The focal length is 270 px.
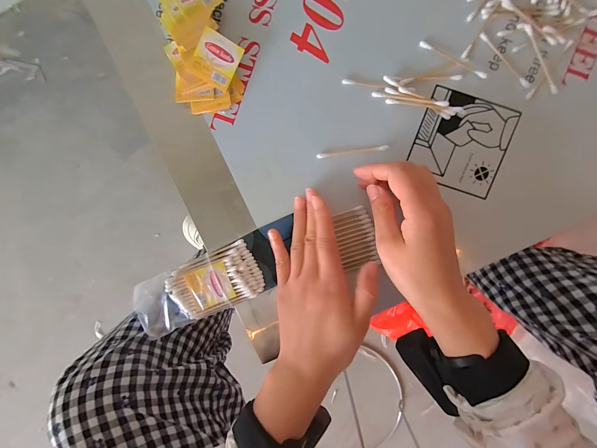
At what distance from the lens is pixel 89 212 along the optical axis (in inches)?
28.52

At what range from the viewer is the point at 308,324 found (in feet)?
0.757

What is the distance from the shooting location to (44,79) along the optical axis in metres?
0.733

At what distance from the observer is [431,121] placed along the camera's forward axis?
26.7cm

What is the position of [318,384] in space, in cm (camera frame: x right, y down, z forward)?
(1.7, 13.4, 22.1)

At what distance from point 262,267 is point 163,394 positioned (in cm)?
17.7

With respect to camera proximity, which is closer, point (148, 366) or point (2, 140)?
point (148, 366)

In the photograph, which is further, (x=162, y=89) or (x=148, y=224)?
(x=148, y=224)

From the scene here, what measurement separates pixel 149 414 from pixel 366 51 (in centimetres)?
42.0

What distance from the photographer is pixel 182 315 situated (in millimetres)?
274

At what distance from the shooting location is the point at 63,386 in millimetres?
261

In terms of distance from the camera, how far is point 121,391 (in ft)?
0.849

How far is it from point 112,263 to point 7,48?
0.647 metres

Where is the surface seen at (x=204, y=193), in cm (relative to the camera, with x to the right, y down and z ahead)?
(-9.9, -3.2, 27.7)

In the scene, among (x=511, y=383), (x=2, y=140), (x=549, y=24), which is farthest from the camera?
(x=2, y=140)

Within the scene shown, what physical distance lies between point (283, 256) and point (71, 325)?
872 mm

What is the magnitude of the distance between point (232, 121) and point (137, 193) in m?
0.582

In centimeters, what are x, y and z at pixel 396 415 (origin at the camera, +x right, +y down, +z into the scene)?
(27.2, 53.0, 73.1)

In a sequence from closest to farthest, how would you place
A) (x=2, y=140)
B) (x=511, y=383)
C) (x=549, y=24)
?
(x=511, y=383) → (x=549, y=24) → (x=2, y=140)

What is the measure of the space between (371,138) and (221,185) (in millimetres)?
161

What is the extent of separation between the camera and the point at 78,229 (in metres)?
0.740

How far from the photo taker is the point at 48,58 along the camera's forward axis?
0.740 m
